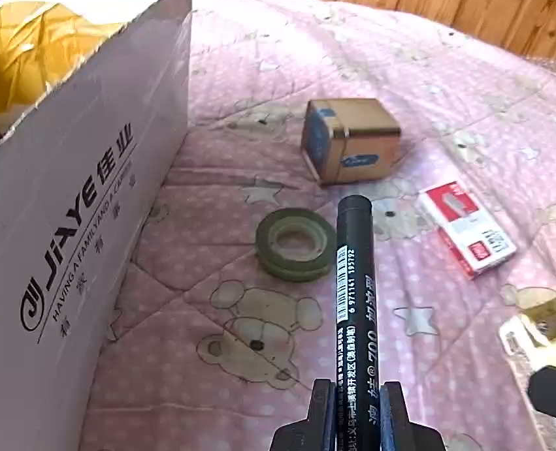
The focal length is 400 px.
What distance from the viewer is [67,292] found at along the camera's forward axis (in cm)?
14.5

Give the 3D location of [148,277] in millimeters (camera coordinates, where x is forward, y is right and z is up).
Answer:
(217, -73, -26)

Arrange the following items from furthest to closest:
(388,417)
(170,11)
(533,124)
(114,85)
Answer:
(533,124) → (170,11) → (114,85) → (388,417)

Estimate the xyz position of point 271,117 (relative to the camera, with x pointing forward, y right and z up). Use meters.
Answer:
(0.324, -0.007, 0.088)

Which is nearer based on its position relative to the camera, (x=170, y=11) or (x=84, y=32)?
(x=170, y=11)

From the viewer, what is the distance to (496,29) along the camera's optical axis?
20.69 inches

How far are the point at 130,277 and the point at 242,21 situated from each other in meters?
0.377

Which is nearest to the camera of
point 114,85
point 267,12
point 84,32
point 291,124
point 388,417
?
point 388,417

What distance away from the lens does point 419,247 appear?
248 mm

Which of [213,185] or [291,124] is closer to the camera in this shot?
[213,185]

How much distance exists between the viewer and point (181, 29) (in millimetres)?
219

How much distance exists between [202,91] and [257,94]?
0.049 meters

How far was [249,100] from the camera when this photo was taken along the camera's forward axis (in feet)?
1.110

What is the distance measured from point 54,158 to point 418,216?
0.738 feet

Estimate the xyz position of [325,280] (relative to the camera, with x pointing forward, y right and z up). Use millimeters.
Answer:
(224, 27, -31)

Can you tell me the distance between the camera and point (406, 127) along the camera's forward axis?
1.044 ft

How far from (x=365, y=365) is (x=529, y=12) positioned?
25.46 inches

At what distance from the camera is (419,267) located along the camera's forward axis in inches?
9.31

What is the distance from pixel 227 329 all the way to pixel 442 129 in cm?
26.8

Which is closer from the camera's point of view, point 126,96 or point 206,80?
point 126,96

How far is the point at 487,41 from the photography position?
0.545 metres

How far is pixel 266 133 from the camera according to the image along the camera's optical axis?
0.309 m

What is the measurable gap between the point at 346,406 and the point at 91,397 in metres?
0.130
